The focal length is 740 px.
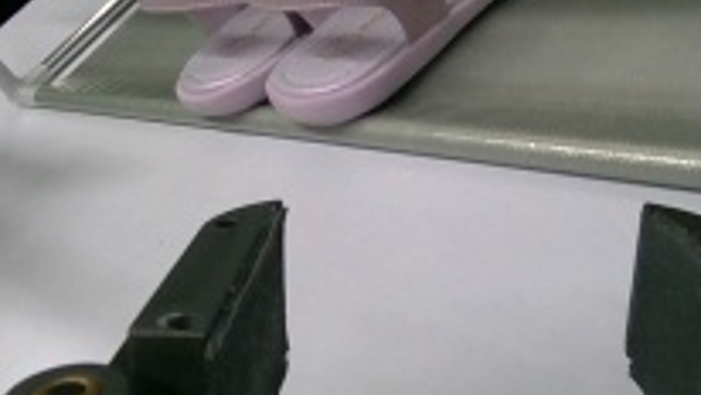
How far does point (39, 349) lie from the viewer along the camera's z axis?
27.1 cm

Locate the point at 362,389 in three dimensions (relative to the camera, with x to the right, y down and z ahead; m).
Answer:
(0.003, 0.050, 0.190)

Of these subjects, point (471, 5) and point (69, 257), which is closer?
point (471, 5)

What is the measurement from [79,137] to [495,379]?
0.911 ft

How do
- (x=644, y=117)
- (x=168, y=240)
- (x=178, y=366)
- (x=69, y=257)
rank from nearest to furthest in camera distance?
(x=178, y=366) → (x=644, y=117) → (x=168, y=240) → (x=69, y=257)

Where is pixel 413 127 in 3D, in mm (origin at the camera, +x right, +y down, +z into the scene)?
(21, -23, 241)

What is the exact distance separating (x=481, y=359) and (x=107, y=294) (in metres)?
0.155

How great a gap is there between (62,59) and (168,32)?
0.087m

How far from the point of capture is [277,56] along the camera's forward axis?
289mm

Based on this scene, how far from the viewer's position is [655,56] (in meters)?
0.217

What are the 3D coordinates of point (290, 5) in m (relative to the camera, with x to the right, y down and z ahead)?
(-0.018, -0.060, 0.232)

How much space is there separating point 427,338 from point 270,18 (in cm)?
17.3

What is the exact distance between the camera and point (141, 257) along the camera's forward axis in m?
0.281

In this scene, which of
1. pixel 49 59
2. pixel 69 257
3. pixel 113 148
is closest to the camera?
pixel 69 257

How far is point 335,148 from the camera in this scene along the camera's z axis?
0.269m

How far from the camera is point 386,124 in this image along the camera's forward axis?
0.248 metres

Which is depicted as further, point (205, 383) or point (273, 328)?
point (273, 328)

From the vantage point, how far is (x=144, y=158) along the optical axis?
332 millimetres

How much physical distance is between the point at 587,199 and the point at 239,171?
0.141 meters

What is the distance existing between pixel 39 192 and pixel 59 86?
94 millimetres

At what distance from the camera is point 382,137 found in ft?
0.813

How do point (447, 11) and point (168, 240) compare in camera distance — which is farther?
point (168, 240)

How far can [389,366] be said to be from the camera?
0.627 ft
